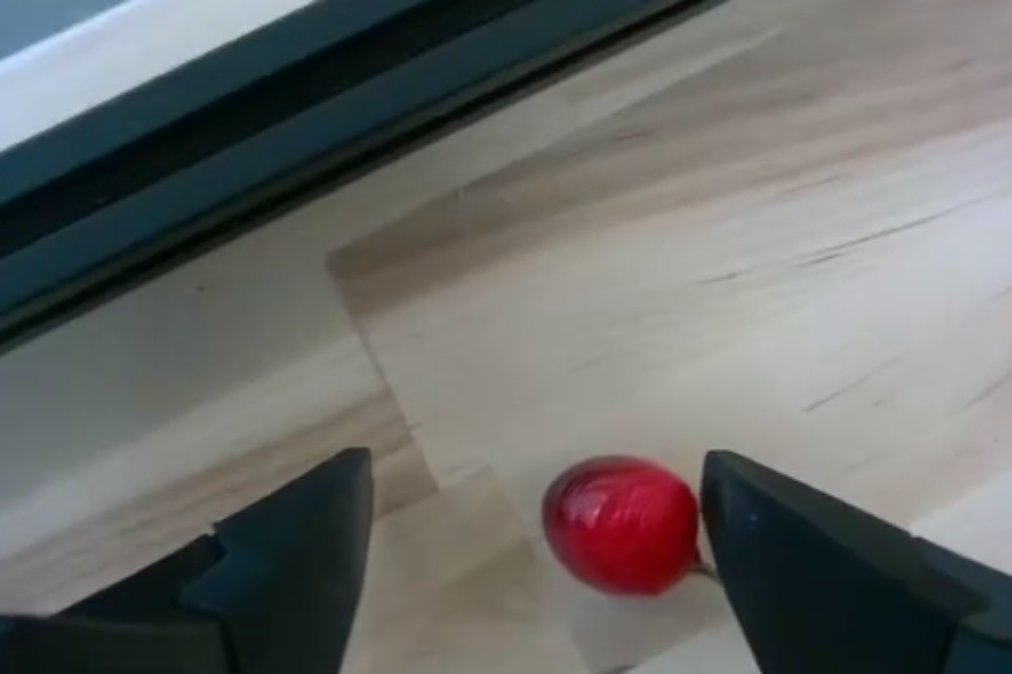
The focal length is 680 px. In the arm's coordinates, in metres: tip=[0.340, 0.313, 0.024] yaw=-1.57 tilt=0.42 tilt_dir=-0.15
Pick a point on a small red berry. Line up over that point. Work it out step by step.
Small red berry: at (620, 525)
Where the gripper would land: (538, 475)
Error right in the image ≈ 0.010 m
Error up in the image ≈ -0.006 m
Image right, in the arm's axes = (cos(yaw), sin(yaw)) = (cos(-1.57), sin(-1.57)) = (0.001, -1.000)
Image up, in the arm's axes = (-sin(yaw), cos(yaw)) = (1.000, 0.001)
Move = error right · image right + error up · image up = 0.010 · (0.001, -1.000) + (-0.006) · (1.000, 0.001) = (-0.006, -0.010) m
Target = tip + move = (0.340, 0.313) + (-0.006, -0.010) = (0.334, 0.303) m
Distance to move = √((-0.006)² + (-0.010)²) = 0.012 m
Already lined up (within 0.02 m)? 0.012 < 0.02, so yes
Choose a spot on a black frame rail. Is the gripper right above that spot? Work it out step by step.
Black frame rail: at (223, 166)
Where the gripper would land: (538, 475)
Error right in the image ≈ -0.048 m
Error up in the image ≈ 0.045 m
Image right, in the arm's axes = (cos(yaw), sin(yaw)) = (cos(-1.57), sin(-1.57)) = (0.001, -1.000)
Image up, in the arm's axes = (-sin(yaw), cos(yaw)) = (1.000, 0.001)
Move = error right · image right + error up · image up = -0.048 · (0.001, -1.000) + 0.045 · (1.000, 0.001) = (0.045, 0.048) m
Target = tip + move = (0.340, 0.313) + (0.045, 0.048) = (0.385, 0.361) m
Distance to move = √(0.045² + 0.048²) = 0.066 m
Lined up (within 0.02 m)? 0.066 ≥ 0.02, so no
